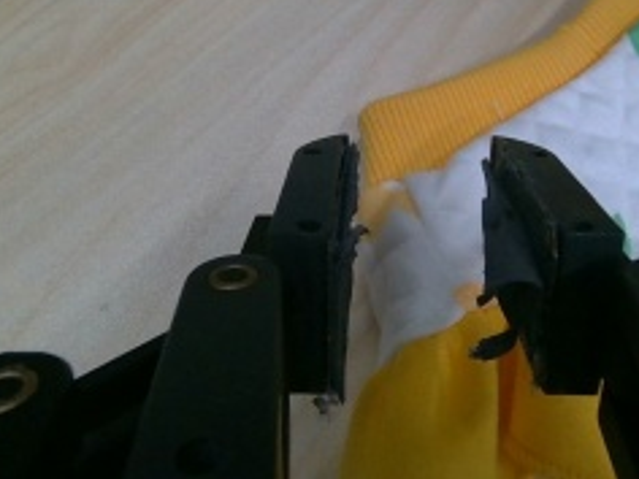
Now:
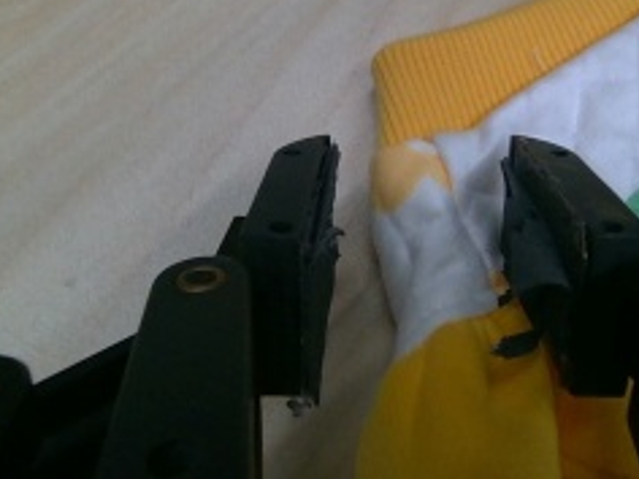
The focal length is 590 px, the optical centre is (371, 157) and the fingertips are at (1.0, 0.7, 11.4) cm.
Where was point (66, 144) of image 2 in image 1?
[99, 189]
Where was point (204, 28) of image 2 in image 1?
[215, 86]
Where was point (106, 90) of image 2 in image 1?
[133, 141]
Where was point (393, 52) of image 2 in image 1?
[376, 106]
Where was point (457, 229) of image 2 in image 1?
[427, 251]
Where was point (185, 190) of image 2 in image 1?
[201, 228]
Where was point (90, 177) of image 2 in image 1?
[120, 217]
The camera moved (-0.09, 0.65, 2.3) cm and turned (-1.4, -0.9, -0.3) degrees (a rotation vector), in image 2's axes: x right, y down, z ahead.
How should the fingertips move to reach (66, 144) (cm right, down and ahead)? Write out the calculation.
Same point in image 1: (99, 189)
Lens distortion: small
Corrected for the turn = (99, 189) rotated by (1.4, 0.9, 0.3) degrees = (110, 173)
Shift in x = 110 - 66 = 44 px
Pixels from centre = 110 - 371 = -261 px
Depth = (focal length · move right - pixels from centre · move ahead) / shift = (590 · (-0.09) - (-261) · 2.3) / 44 = (-53.1 - (-600.3)) / 44 = 547.2 / 44 = 12.4 cm
Right of the camera = (x - centre x) · depth / focal length = (66 - 371) · 12.4 / 590 = -6.4 cm
Down from the camera = (y - centre y) · depth / focal length = (144 - 157) · 12.4 / 590 = -0.3 cm
Offset = (right, down, depth) - fingertips = (-6.4, -0.3, 12.4) - (1.0, 0.7, 11.4) = (-7.4, -1.0, 1.0) cm
If I closed now, would that point be between the fingertips? no
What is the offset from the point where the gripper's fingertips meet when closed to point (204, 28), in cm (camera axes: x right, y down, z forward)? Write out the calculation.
Same point in image 1: (215, 86)
Lens distortion: small
Corrected for the turn = (215, 86) rotated by (1.4, 0.9, 0.3) degrees = (225, 71)
Shift in y = 71 - 28 = 43 px
Pixels from centre = 71 - 157 = -86 px
Depth = (focal length · move down - pixels from centre · move ahead) / shift = (590 · 0.65 - (-86) · 2.3) / 43 = (383.5 - (-197.8)) / 43 = 581.3 / 43 = 13.5 cm
Right of the camera = (x - centre x) · depth / focal length = (204 - 371) · 13.5 / 590 = -3.8 cm
Down from the camera = (y - centre y) · depth / focal length = (28 - 157) · 13.5 / 590 = -3.0 cm
Offset = (right, down, depth) - fingertips = (-3.8, -3.0, 13.5) - (1.0, 0.7, 11.4) = (-4.8, -3.7, 2.1) cm
If I closed now, would that point be between the fingertips? no
